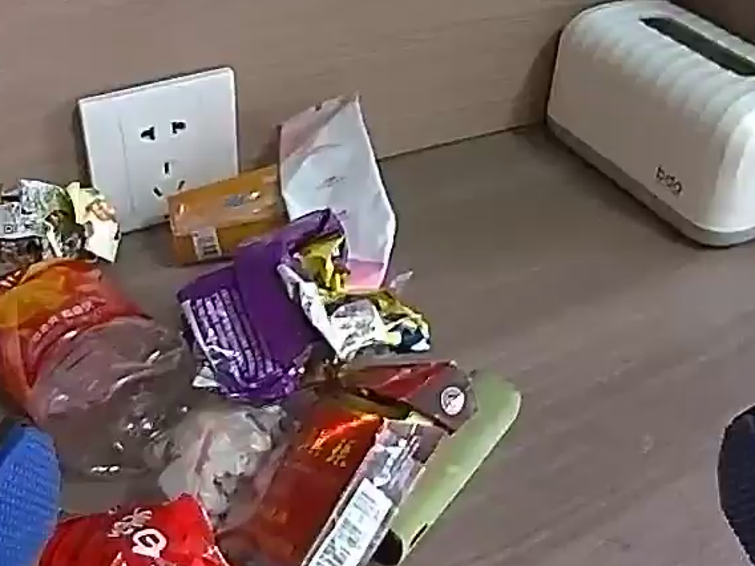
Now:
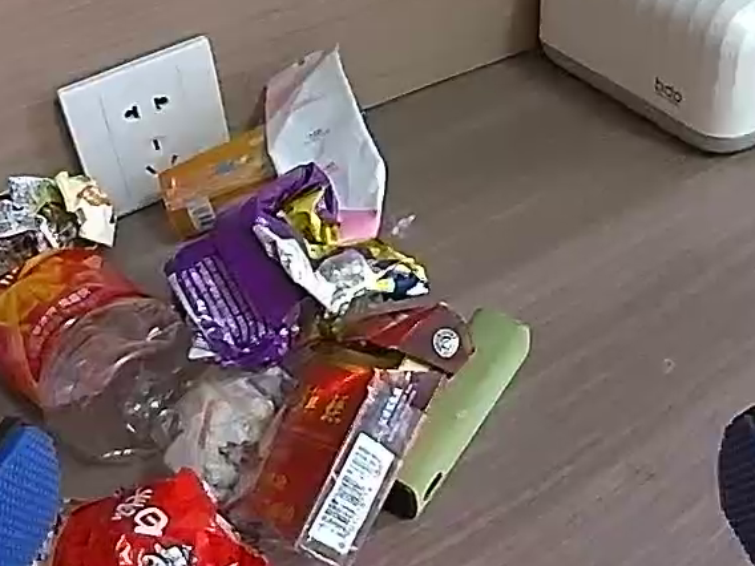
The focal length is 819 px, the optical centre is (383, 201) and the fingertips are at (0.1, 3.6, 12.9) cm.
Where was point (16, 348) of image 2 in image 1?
[12, 352]
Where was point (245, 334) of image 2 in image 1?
[252, 369]
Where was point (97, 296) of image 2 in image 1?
[101, 312]
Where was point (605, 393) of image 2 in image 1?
[586, 465]
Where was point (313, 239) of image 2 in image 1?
[323, 284]
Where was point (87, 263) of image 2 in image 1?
[90, 276]
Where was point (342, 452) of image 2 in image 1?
[346, 495]
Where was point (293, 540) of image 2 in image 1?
out of view
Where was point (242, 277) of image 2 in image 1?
[256, 313]
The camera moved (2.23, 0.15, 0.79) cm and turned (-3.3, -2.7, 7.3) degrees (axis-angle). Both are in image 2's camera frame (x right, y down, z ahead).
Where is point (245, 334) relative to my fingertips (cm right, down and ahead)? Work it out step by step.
Same point in image 1: (252, 369)
Lens distortion: small
Corrected for the turn = (252, 369) rotated by (3.3, 2.7, -7.3) degrees = (311, 332)
Shift in x = 311 - 245 = 66 px
Pixels from centre = 311 - 383 = -72 px
Depth = (focal length · move right - pixels from centre · move ahead) / shift = (819 · 2.23 - (-72) · 0.79) / 66 = (1826.37 - (-56.88)) / 66 = 1883.25 / 66 = 28.5 cm
Right of the camera = (x - centre x) · depth / focal length = (245 - 383) · 28.5 / 819 = -4.8 cm
Down from the camera = (y - centre y) · depth / focal length = (334 - 201) · 28.5 / 819 = 4.6 cm
Offset = (right, down, depth) - fingertips = (-4.8, 4.6, 28.5) - (0.1, 3.6, 12.9) = (-4.9, 1.0, 15.6) cm
Would closing now pinch that exact spot? no
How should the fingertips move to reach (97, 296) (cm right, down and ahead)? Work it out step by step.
Same point in image 1: (101, 312)
Lens distortion: small
Corrected for the turn = (101, 312) rotated by (3.3, 2.7, -7.3) degrees = (158, 295)
Shift in x = 158 - 97 = 61 px
Pixels from centre = 158 - 383 = -225 px
Depth = (focal length · move right - pixels from centre · move ahead) / shift = (819 · 2.23 - (-225) · 0.79) / 61 = (1826.37 - (-177.75)) / 61 = 2004.12 / 61 = 32.9 cm
Right of the camera ≈ -12.1 cm
Down from the camera ≈ 4.0 cm
Offset = (right, down, depth) - fingertips = (-12.1, 4.0, 32.9) - (0.1, 3.6, 12.9) = (-12.2, 0.4, 20.0) cm
Would closing now pinch that exact spot? no
